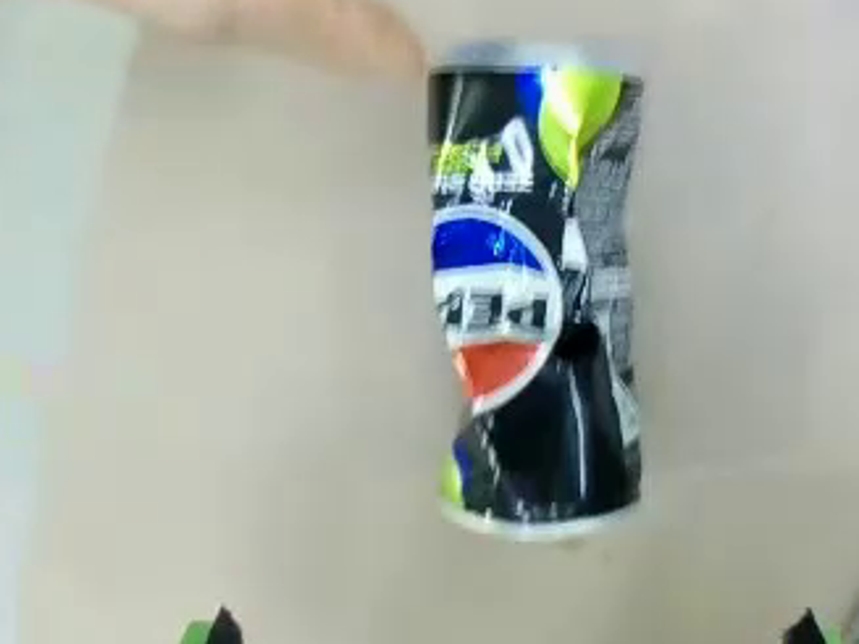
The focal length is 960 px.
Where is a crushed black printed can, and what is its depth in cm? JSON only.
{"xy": [531, 122], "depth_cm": 19.7}
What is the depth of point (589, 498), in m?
0.215
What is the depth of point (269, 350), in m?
0.273
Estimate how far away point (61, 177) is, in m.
1.215
